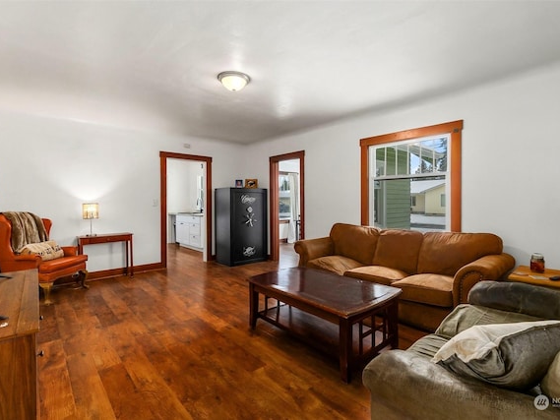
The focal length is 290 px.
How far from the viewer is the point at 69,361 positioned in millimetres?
2256

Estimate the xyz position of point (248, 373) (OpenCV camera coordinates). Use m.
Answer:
(-0.21, 1.13, 2.05)

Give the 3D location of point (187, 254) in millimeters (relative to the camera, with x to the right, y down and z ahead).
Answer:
(-2068, 996, 6714)

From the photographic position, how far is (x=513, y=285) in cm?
188

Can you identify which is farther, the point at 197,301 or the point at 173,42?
the point at 197,301

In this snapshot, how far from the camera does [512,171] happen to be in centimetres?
287

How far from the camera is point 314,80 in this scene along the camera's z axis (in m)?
2.92

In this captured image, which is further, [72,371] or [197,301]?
[197,301]

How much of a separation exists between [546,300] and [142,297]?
12.9 feet

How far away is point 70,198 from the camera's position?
14.6 feet

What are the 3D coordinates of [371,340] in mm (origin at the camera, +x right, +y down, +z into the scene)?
(761, 1082, 2399)

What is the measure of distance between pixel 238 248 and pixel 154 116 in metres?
2.63

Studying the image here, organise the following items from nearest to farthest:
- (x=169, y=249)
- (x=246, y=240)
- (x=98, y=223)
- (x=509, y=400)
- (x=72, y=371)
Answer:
(x=509, y=400), (x=72, y=371), (x=98, y=223), (x=246, y=240), (x=169, y=249)

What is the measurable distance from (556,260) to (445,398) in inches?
103

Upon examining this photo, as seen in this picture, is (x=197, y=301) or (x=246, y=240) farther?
(x=246, y=240)

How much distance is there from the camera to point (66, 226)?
4.44 m

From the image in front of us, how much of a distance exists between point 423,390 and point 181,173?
8263 mm

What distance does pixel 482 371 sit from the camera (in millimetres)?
926

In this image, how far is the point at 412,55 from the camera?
2.39 meters

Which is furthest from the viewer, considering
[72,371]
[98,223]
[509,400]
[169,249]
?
[169,249]

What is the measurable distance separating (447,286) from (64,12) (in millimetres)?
3486

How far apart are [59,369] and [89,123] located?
12.0 ft

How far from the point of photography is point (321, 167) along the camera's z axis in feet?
15.7
